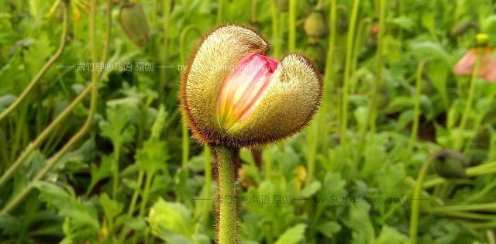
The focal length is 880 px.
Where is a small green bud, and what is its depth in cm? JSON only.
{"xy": [450, 163], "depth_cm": 43.0}
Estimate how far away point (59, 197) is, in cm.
42.3
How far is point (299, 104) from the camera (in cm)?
24.7
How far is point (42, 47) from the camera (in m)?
0.507
